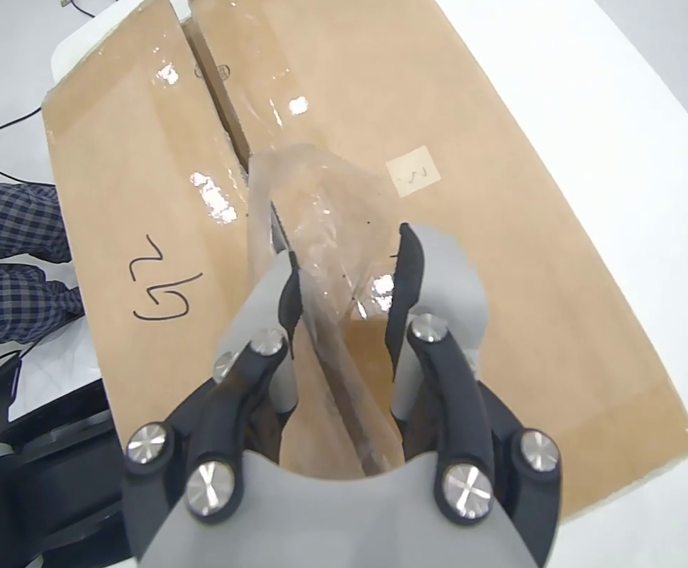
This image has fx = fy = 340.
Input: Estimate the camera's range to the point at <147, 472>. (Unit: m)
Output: approximately 0.069m
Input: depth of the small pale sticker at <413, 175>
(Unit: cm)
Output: approximately 14.9cm
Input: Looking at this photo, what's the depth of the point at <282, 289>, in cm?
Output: approximately 10.6cm
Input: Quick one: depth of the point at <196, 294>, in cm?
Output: approximately 16.8cm
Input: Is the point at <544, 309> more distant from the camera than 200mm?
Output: no
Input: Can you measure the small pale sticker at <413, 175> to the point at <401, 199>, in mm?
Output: approximately 13mm
